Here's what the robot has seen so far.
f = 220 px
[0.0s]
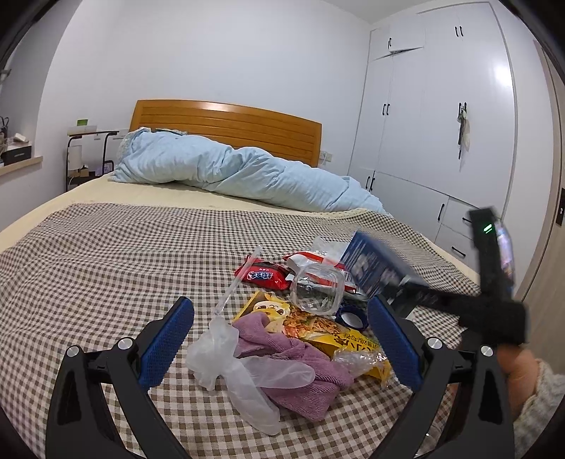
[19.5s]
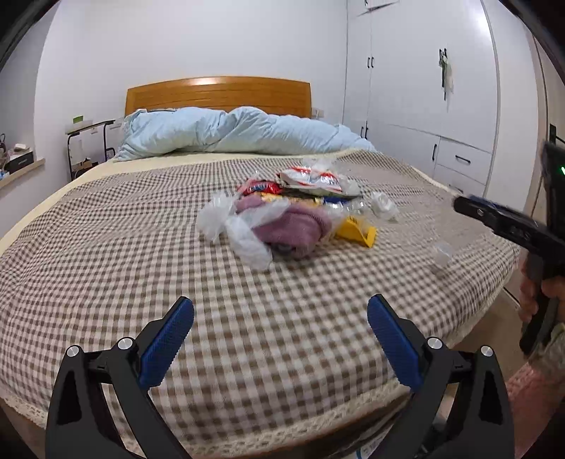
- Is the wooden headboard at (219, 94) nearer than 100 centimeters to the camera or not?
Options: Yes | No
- No
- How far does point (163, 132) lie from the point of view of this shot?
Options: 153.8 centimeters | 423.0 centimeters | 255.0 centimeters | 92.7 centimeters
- 92.7 centimeters
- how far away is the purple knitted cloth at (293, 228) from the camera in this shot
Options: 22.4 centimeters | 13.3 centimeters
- 22.4 centimeters
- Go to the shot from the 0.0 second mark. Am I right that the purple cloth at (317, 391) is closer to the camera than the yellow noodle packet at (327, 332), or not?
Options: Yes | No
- Yes
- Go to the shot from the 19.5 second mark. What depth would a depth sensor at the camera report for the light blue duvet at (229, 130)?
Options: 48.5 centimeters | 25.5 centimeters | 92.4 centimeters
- 92.4 centimeters
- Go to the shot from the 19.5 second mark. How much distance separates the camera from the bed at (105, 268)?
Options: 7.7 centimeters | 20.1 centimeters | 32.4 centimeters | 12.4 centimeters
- 20.1 centimeters
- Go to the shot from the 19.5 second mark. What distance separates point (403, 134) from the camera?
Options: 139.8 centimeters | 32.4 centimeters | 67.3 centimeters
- 139.8 centimeters
